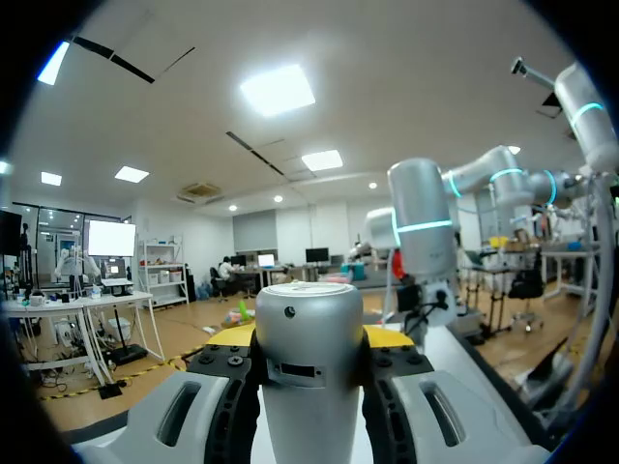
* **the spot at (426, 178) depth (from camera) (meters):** 0.276
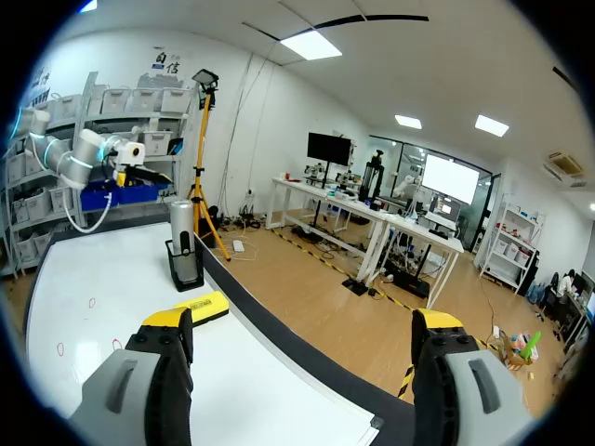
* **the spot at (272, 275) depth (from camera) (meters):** 1.800
